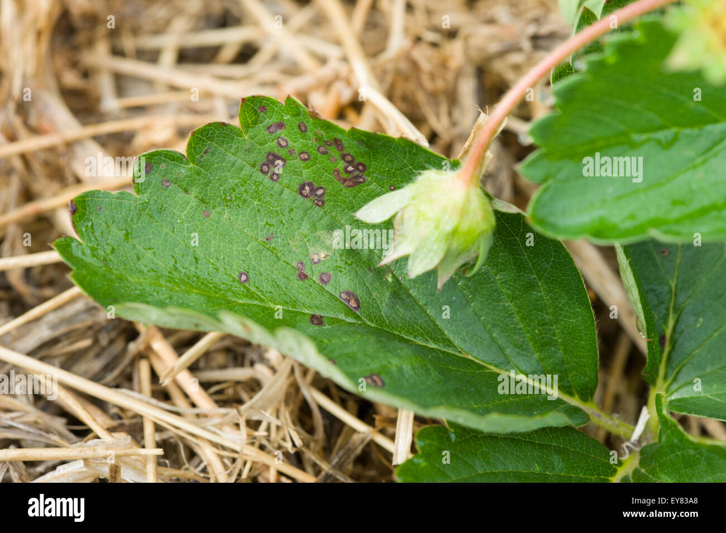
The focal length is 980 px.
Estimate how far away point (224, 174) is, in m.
0.147
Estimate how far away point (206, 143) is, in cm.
14.6
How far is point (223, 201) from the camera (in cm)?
14.6
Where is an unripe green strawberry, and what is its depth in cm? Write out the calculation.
Position in the image: (435, 222)
Edge pixels: (358, 211), (492, 233)
Size in the image = √((492 - 358)² + (233 - 211)²) = 136 px
True size ≈ 1.8 cm
Depth = focal length × true size / size in the image = 980 × 1.8 / 136 = 13.0 cm
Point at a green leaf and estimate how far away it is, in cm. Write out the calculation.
Position in the image: (327, 285)
Edge pixels: (84, 194), (596, 365)
Size in the image = √((596 - 84)² + (365 - 194)²) = 540 px
True size ≈ 8.0 cm
Depth = focal length × true size / size in the image = 980 × 8.0 / 540 = 14.5 cm
